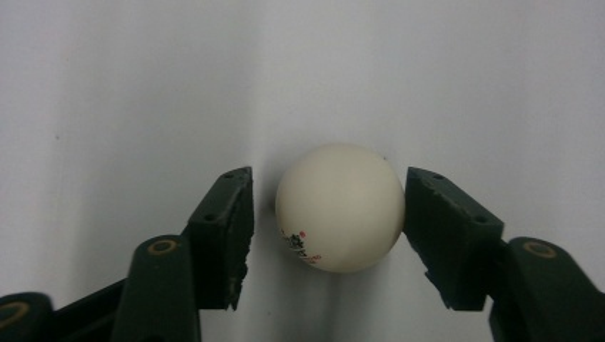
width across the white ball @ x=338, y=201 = 3.5 cm
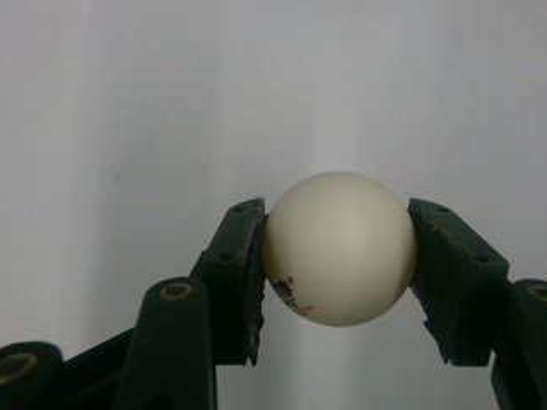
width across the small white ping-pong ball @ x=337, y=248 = 3.3 cm
